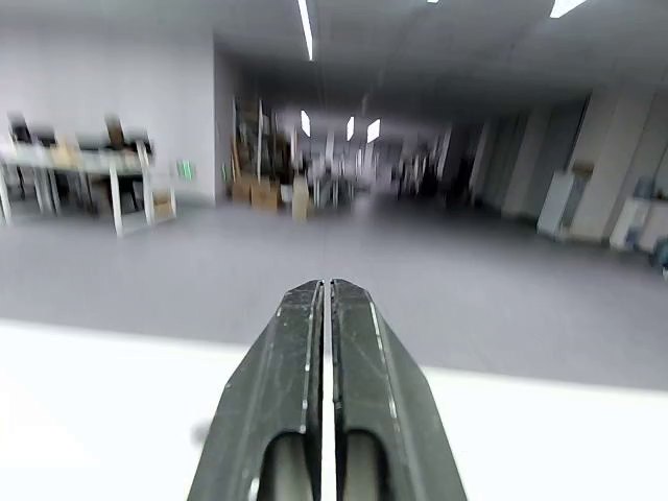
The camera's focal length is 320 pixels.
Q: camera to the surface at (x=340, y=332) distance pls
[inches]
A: Approximately 2.7 inches.
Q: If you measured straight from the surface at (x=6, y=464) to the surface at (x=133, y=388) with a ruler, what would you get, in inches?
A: About 5.0 inches apart.
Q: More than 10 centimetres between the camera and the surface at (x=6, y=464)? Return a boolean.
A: True
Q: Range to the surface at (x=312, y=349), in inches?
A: The surface at (x=312, y=349) sits about 2.6 inches away.
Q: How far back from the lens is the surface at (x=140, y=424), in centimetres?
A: I'd estimate 33.9 centimetres.
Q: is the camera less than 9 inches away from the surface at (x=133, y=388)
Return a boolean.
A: False
